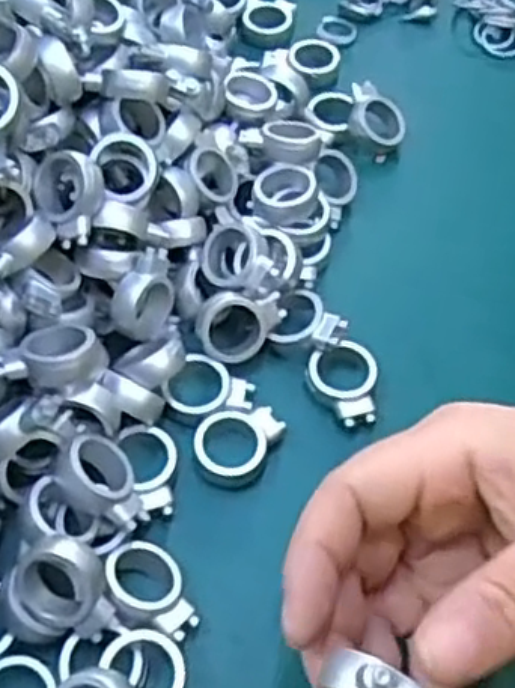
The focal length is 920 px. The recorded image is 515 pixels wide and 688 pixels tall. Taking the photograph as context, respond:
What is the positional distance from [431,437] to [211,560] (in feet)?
0.322

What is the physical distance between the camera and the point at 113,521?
305 mm

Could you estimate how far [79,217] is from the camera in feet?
1.054

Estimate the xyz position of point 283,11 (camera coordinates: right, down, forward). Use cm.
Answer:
(1.4, -17.5, 46.9)

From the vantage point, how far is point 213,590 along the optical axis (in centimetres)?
30.9

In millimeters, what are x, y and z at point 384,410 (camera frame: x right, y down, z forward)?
(47, 24, 345)

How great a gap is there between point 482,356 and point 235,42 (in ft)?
0.677

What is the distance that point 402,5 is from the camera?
1.575ft

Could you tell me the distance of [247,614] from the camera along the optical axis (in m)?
0.306

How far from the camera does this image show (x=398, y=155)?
0.424 metres

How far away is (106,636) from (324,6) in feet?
1.133

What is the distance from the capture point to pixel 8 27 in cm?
31.8

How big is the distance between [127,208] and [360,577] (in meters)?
0.153

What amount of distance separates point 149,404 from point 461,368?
0.122m

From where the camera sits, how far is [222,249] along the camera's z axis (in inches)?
14.20

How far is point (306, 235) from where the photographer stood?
374 mm

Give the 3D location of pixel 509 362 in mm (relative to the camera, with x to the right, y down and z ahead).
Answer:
(98, 6, 363)
